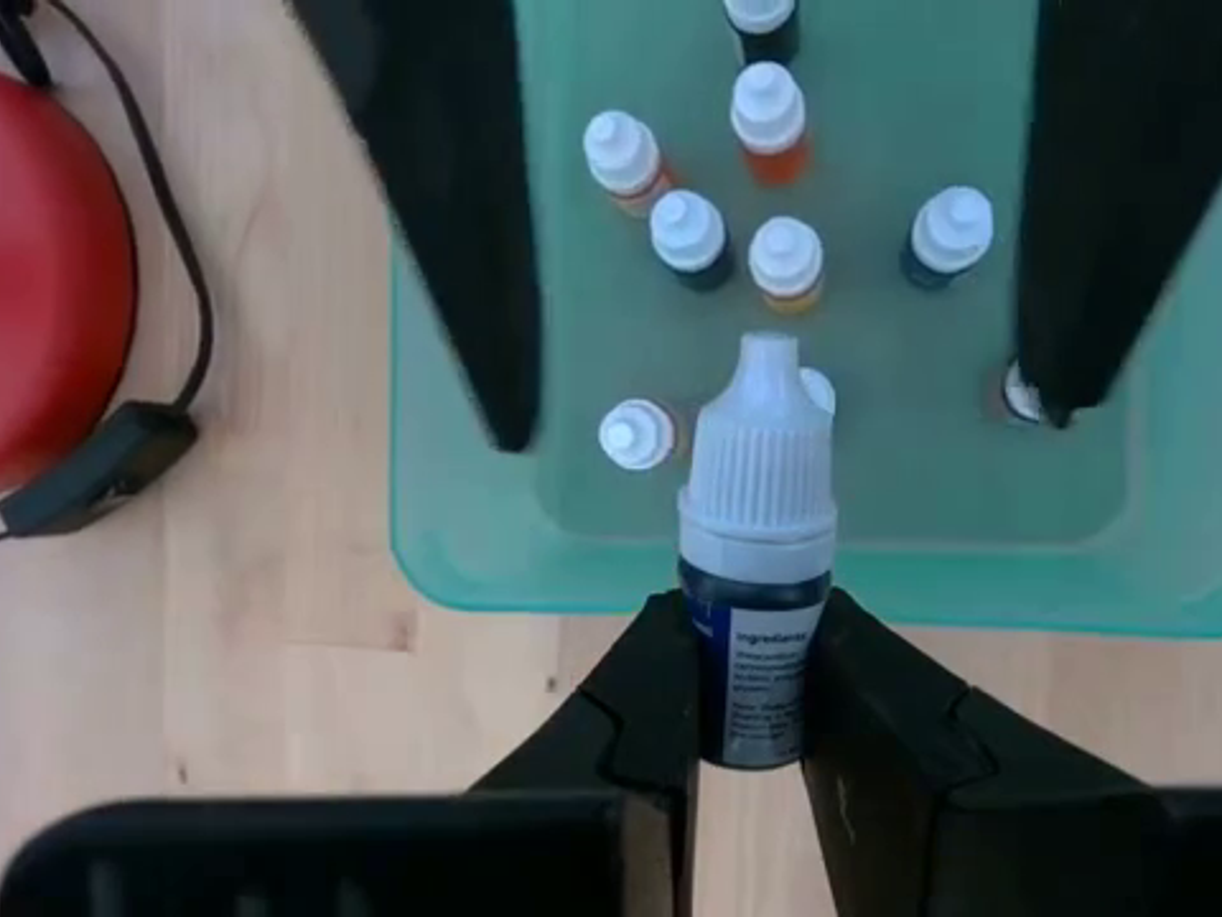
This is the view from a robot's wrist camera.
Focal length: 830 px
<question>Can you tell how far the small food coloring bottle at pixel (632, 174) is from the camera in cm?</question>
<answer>around 20.6cm</answer>
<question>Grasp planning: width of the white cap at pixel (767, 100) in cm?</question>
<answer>around 1.7cm</answer>
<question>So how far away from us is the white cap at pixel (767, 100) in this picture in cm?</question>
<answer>around 19.1cm</answer>
